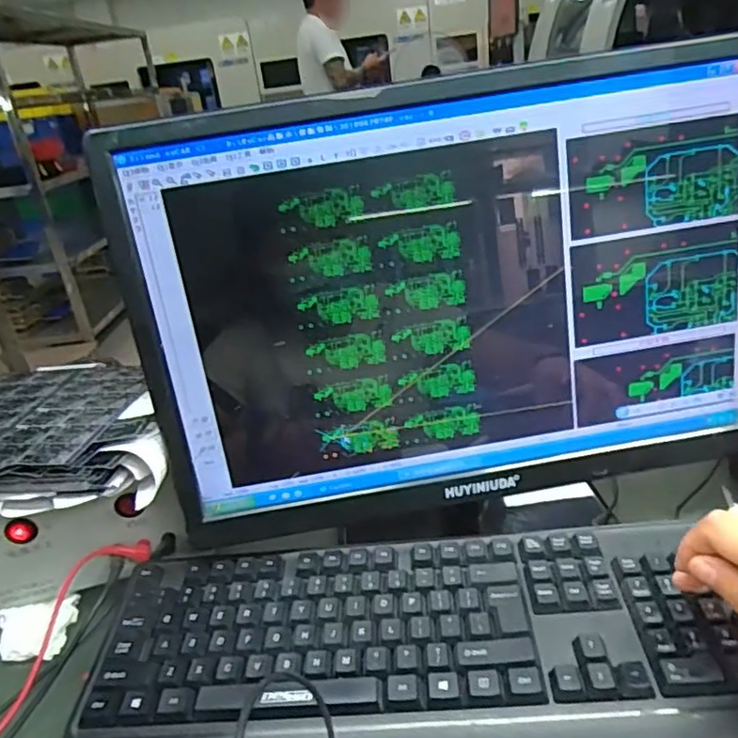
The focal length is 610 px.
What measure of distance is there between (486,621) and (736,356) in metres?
0.267

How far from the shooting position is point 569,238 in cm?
41.3

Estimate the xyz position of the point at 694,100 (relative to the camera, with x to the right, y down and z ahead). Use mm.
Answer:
(213, -176, 391)

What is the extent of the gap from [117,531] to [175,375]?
15.8 centimetres

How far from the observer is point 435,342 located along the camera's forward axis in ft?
1.400

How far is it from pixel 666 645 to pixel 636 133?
321mm

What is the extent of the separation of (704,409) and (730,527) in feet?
0.535

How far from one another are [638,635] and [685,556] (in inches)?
2.62

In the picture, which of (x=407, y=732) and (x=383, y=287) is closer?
(x=407, y=732)

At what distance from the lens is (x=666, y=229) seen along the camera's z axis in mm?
414

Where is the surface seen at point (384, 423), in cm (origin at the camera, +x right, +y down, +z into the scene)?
(1.2, 4.0, 44.4)

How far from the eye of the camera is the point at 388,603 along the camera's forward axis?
0.415 meters

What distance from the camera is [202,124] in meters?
0.379

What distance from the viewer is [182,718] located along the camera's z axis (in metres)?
0.373

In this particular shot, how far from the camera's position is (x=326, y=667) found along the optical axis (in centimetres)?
38.2

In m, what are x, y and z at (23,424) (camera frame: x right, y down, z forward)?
(-0.263, 0.042, 0.465)

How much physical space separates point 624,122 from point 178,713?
1.528 ft

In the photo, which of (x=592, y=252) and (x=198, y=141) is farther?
(x=592, y=252)

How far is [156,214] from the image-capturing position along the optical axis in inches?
15.25

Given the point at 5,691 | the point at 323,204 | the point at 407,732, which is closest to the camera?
the point at 407,732

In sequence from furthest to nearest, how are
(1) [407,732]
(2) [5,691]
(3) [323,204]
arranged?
(2) [5,691]
(3) [323,204]
(1) [407,732]

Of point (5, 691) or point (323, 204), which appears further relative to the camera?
point (5, 691)

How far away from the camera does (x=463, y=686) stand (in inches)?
14.34
